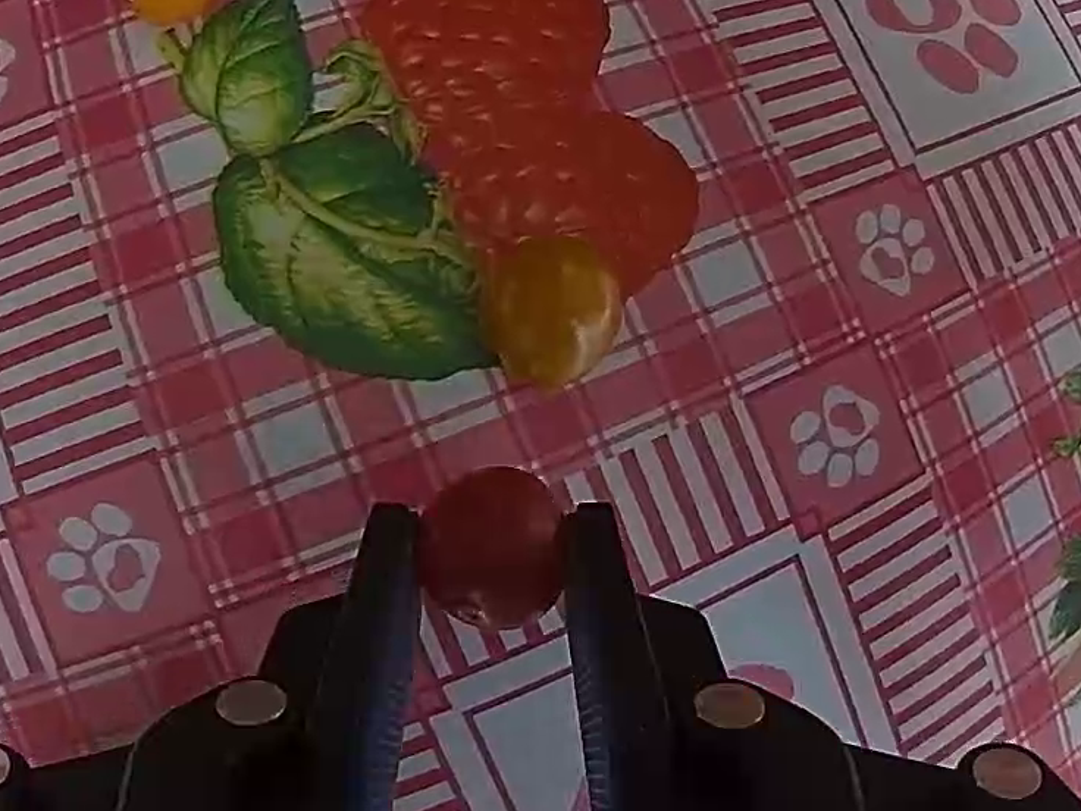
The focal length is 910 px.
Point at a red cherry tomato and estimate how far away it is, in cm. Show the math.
Position in the image: (492, 545)
Edges: (487, 630), (493, 466)
Apparent size = sqrt((493 - 487)^2 + (630 - 466)^2) = 164 px
Physical size: about 2.3 cm
Depth = focal length * physical size / apparent size = 910 * 2.3 / 164 = 12.8 cm
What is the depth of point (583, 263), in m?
0.139
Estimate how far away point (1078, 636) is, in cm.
15.7
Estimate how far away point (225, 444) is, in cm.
14.1
